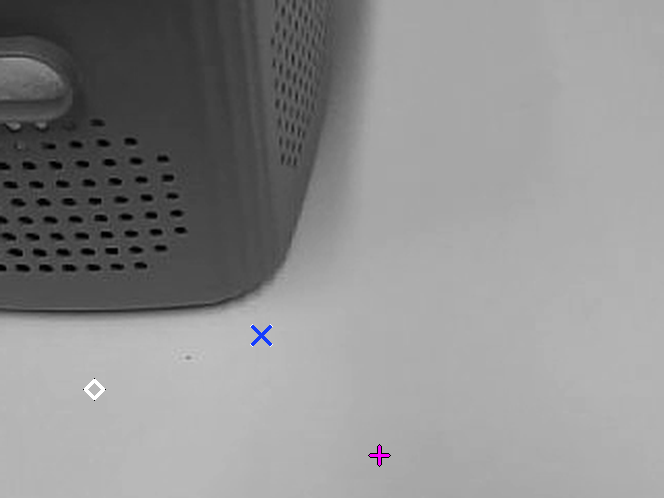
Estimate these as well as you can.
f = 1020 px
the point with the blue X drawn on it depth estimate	17.8 inches
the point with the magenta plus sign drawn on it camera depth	16.0 inches
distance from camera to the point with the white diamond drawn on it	17.1 inches
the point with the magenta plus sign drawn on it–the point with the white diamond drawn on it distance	5.0 inches
